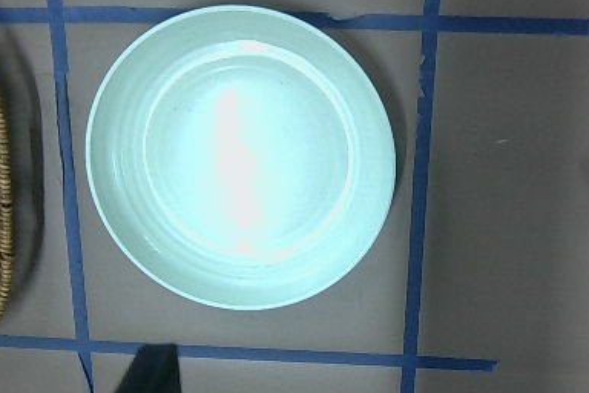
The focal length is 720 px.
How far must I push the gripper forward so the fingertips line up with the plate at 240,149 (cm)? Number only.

31.4

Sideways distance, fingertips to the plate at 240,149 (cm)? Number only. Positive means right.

-8.5

